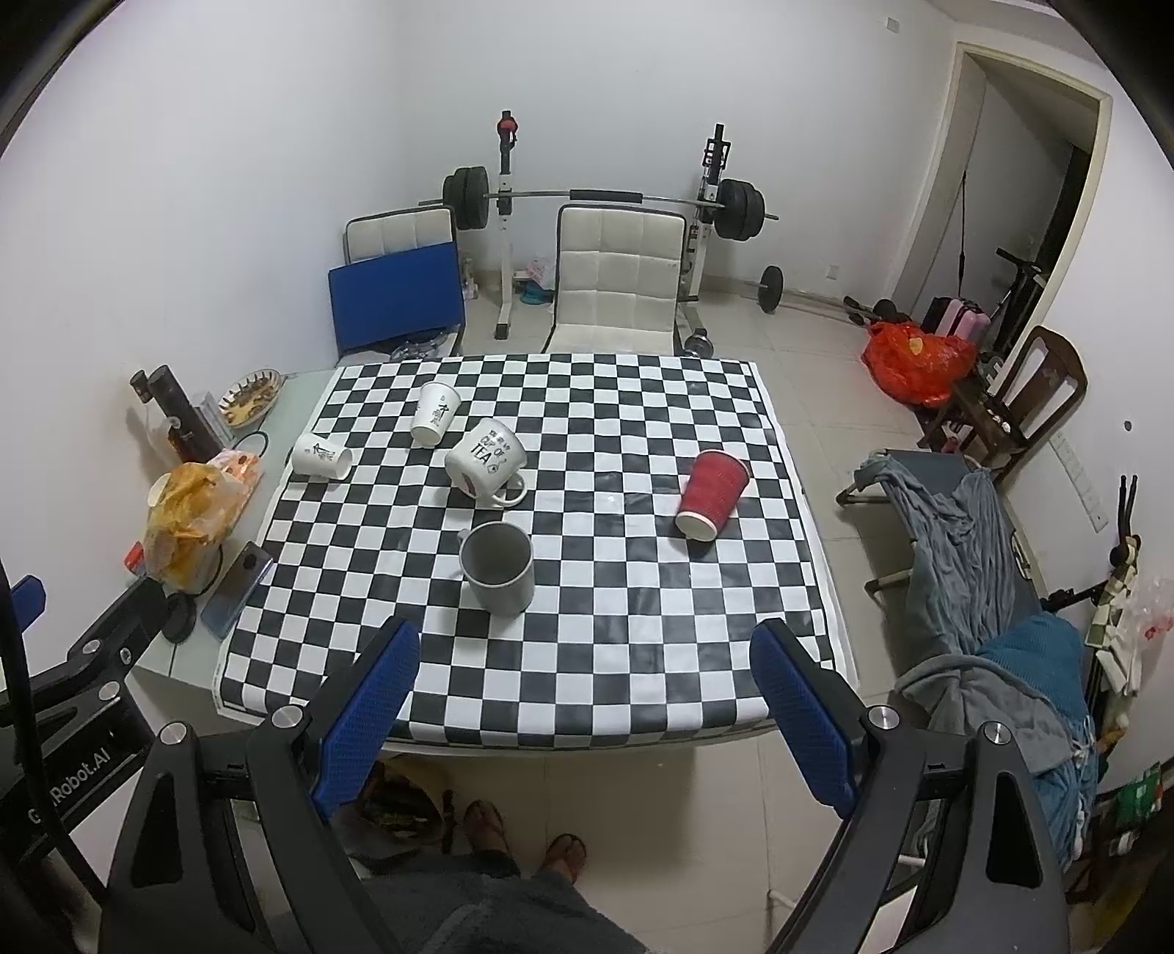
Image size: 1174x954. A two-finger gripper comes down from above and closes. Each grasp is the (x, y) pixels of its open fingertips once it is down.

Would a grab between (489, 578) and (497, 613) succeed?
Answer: Yes

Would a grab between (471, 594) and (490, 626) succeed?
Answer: No

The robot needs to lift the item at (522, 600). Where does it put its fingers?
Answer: [[467, 594], [540, 581]]

